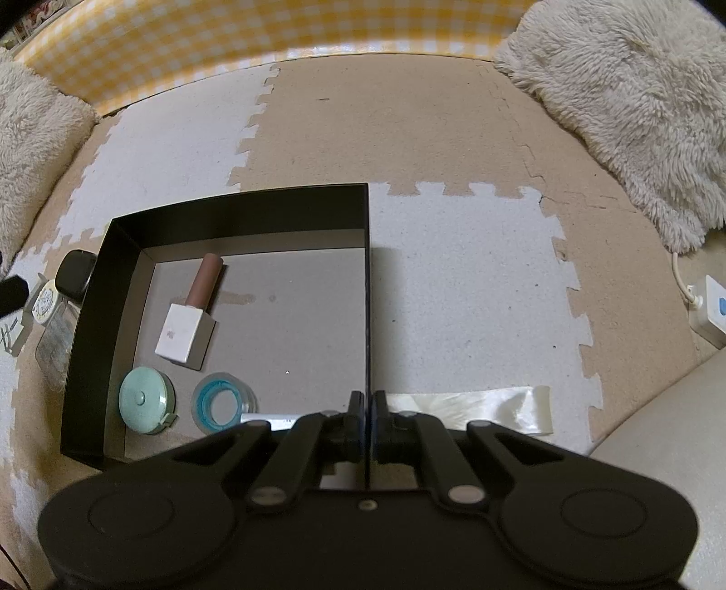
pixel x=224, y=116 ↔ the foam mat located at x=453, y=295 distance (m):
0.35
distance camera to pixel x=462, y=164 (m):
0.29
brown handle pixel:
x=204, y=282
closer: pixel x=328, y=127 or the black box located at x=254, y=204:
black box located at x=254, y=204
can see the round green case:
yes
